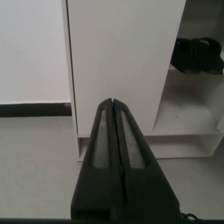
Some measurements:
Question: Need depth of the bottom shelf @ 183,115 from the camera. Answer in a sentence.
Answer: In camera coordinates, the bottom shelf @ 183,115 has a depth of 0.817 m.

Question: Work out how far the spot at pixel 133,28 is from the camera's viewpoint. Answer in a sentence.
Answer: The distance between the lens and the spot at pixel 133,28 is 0.476 m.

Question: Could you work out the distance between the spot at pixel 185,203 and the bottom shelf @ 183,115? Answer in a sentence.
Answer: The direct distance between the spot at pixel 185,203 and the bottom shelf @ 183,115 works out to 0.317 m.

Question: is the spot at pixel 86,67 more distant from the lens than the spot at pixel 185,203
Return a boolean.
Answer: False

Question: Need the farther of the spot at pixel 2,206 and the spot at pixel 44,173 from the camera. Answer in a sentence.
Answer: When the spot at pixel 2,206 and the spot at pixel 44,173 are compared by camera distance, the farther is the spot at pixel 44,173.

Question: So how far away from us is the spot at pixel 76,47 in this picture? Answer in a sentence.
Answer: The spot at pixel 76,47 sits 0.481 m from the camera.

